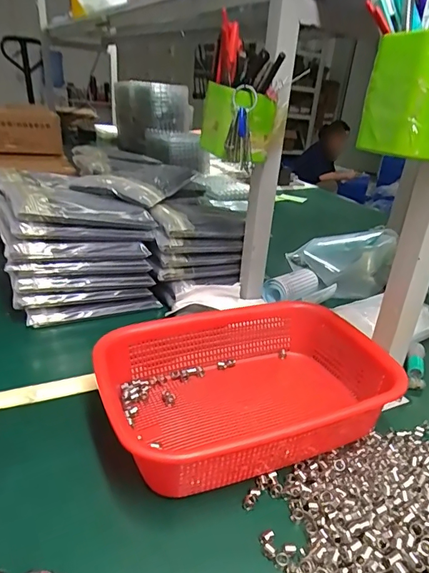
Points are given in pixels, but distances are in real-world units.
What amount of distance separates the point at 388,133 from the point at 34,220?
45.1 centimetres

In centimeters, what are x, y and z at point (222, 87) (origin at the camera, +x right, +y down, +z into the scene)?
(1.2, -24.1, 57.0)

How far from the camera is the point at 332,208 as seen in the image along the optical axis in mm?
1609

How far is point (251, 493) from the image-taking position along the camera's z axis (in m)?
0.362

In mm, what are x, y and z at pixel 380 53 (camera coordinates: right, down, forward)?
(130, -179, 353)

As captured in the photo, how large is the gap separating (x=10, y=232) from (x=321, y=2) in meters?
0.498

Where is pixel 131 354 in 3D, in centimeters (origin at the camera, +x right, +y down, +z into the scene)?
(-9.0, 7.7, 48.2)

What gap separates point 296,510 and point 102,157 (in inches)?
36.47

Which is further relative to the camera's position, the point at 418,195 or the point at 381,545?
the point at 418,195

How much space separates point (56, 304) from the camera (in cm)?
64.1

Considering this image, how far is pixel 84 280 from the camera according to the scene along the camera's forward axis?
0.649 m

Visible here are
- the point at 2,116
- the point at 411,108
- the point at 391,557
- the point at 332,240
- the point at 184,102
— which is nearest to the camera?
the point at 391,557

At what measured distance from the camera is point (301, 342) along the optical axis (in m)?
0.554

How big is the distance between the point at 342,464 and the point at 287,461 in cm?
5.1

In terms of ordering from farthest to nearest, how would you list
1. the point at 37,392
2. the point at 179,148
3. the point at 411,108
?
the point at 179,148 > the point at 37,392 > the point at 411,108

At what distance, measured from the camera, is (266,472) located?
0.382 metres

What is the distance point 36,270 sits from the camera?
2.030 feet

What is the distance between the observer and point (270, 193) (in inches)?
26.39

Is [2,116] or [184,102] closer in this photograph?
[2,116]

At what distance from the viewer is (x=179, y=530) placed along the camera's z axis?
337mm

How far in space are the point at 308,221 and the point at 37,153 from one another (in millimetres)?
920

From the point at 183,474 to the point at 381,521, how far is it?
162mm

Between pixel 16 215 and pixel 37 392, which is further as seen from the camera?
pixel 16 215
